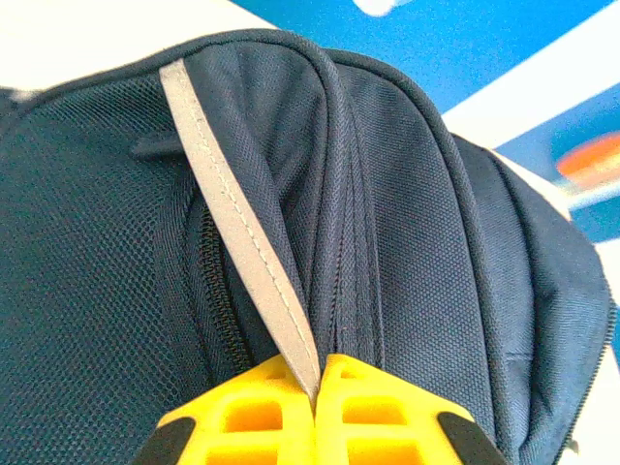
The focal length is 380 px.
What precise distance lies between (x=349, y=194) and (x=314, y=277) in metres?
0.026

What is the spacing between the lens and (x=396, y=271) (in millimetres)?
108

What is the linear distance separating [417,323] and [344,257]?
0.094 ft

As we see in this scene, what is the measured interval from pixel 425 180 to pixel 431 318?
0.132ft

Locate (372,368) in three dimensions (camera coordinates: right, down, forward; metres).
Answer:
(0.013, 0.029, 0.082)

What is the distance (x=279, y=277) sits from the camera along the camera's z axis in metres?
0.080

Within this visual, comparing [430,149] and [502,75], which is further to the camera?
[502,75]

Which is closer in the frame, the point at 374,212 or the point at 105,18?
the point at 374,212

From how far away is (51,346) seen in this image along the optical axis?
10.3 cm

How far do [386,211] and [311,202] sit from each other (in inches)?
1.16

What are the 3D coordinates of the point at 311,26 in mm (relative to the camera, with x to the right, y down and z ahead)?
(1, -227, 419)

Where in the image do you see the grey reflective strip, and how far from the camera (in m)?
(233,223), 0.082 m

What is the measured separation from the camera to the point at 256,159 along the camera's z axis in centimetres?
9.2

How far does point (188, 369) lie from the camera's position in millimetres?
98

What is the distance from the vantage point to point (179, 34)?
422 mm

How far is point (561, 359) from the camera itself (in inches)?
4.84

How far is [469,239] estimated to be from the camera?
0.111 metres

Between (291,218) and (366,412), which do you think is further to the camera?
(291,218)
